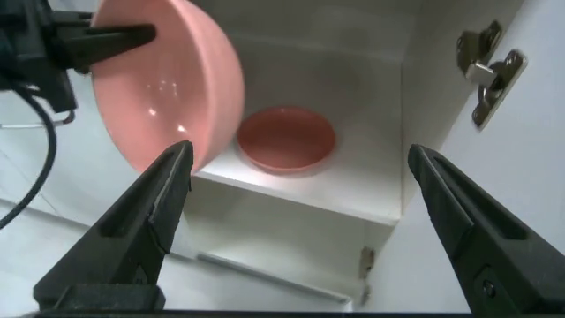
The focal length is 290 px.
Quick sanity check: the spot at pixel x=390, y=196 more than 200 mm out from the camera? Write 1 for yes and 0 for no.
1
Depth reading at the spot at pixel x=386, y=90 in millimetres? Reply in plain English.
Maybe 636 mm.
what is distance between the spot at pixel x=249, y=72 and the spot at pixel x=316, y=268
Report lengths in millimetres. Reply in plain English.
Roughly 478 mm in a straight line.
